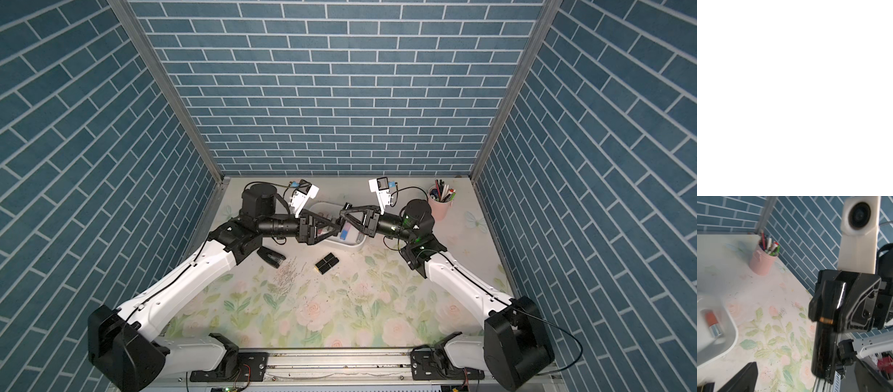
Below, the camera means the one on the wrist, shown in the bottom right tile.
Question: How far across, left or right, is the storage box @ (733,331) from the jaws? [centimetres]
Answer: 19 centimetres to the left

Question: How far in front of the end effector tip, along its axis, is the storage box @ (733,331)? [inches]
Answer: 6 inches

